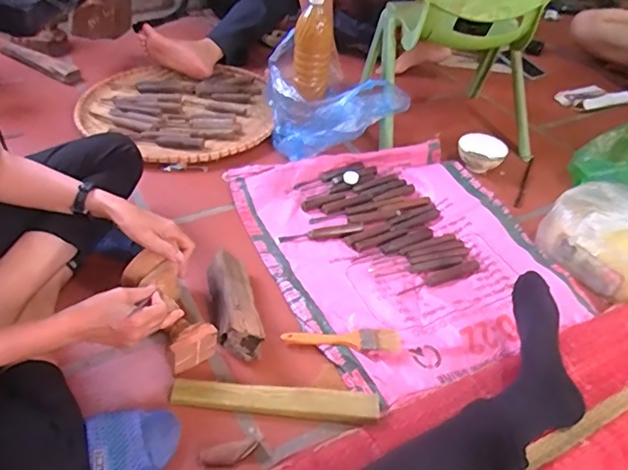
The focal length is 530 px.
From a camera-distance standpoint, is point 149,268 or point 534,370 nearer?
point 534,370

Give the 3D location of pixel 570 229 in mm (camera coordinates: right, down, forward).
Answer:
(447, -10, 928)

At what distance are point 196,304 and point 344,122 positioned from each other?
0.51 m

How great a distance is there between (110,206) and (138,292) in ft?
0.50

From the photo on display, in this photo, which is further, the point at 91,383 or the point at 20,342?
the point at 91,383

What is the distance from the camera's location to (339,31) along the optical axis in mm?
1550

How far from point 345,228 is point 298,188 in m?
0.15

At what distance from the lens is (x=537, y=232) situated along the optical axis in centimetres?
100.6

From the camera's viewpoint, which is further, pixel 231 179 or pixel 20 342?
pixel 231 179

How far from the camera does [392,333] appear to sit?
2.698 feet

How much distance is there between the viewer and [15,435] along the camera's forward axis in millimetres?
540

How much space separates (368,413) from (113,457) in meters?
0.33

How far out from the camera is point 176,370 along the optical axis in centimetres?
74.9

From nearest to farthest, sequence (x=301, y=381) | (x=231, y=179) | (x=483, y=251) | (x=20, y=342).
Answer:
(x=20, y=342)
(x=301, y=381)
(x=483, y=251)
(x=231, y=179)

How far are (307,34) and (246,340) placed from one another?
0.69m

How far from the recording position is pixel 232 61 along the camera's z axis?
5.092 feet

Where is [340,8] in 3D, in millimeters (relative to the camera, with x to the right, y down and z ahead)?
(73, -637, 1492)

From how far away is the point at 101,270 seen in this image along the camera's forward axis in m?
0.92

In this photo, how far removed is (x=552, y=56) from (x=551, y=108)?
322mm

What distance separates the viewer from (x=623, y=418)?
74.7cm

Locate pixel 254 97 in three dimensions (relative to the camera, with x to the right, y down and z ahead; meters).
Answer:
(-0.155, -0.361, 1.389)

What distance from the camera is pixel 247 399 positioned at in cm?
72.8

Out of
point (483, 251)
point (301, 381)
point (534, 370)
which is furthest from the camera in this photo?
point (483, 251)
